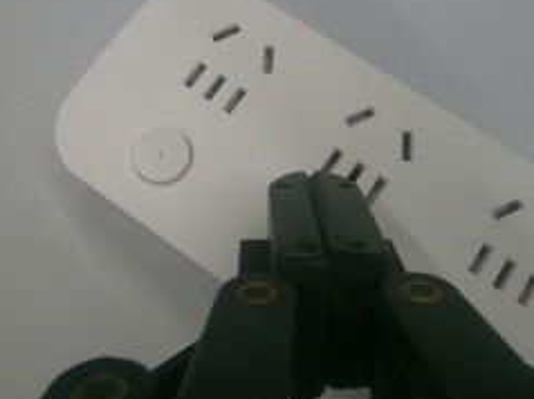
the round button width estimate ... 1.5 cm.
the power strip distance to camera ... 12.6 cm.
